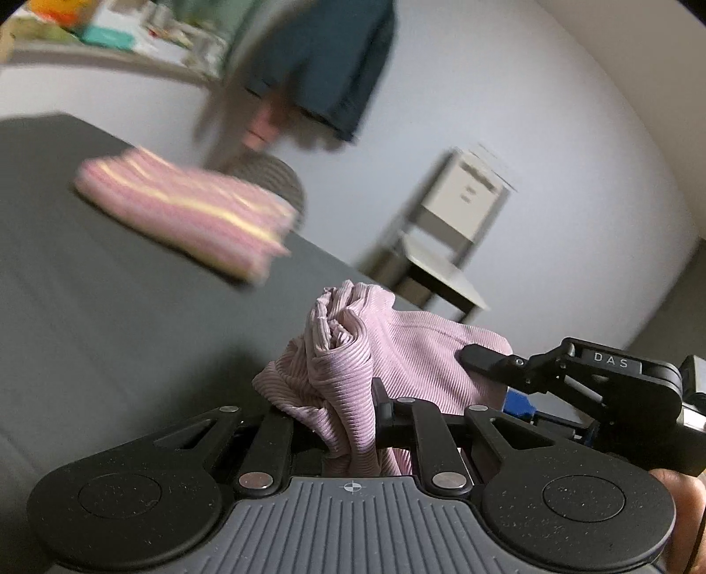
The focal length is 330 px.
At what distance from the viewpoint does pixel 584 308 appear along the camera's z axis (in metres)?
1.795

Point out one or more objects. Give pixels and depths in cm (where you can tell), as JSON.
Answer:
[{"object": "pink ribbed garment", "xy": [353, 353]}, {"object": "dark grey tabletop", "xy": [110, 318], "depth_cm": 20.5}]

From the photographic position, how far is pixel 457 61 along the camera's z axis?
1.190 m

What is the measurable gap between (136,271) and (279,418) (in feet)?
0.835

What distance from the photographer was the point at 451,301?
128.1 centimetres

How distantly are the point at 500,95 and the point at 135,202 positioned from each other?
5.439ft

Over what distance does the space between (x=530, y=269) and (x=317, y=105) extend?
1407 millimetres

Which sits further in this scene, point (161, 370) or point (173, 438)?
point (161, 370)

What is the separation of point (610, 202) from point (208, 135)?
2.210m

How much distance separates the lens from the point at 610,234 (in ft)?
5.103

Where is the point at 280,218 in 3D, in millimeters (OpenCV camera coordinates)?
(-86, -106, 373)

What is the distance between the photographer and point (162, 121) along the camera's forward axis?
0.821 m

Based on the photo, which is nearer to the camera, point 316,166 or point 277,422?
point 277,422

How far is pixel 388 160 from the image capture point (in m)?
1.458

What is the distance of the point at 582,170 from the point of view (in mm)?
1403

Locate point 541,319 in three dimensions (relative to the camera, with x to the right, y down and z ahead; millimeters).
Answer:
(1184, 74, 1833)

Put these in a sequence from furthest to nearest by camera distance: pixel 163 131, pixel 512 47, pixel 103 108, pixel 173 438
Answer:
pixel 512 47 > pixel 163 131 > pixel 103 108 > pixel 173 438

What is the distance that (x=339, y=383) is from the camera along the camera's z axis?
0.328ft
